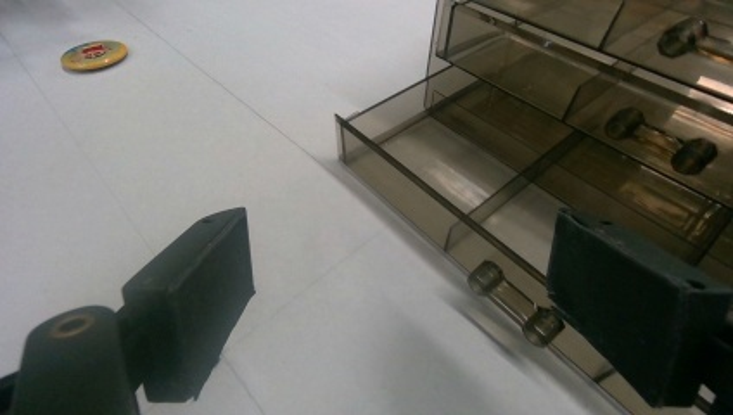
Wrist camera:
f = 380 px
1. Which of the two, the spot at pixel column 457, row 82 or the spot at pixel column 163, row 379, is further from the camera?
The spot at pixel column 457, row 82
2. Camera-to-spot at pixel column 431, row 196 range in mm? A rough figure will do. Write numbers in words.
One hundred fifty-two millimetres
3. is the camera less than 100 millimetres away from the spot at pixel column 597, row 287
Yes
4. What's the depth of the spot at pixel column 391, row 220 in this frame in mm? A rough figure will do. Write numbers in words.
One hundred eighty-one millimetres
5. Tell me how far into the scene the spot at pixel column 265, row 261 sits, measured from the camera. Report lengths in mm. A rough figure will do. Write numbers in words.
One hundred sixty-six millimetres
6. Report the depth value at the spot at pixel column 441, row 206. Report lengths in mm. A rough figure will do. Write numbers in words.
One hundred fifty millimetres
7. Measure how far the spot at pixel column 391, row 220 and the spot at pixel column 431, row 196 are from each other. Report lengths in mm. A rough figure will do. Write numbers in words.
Thirty-four millimetres
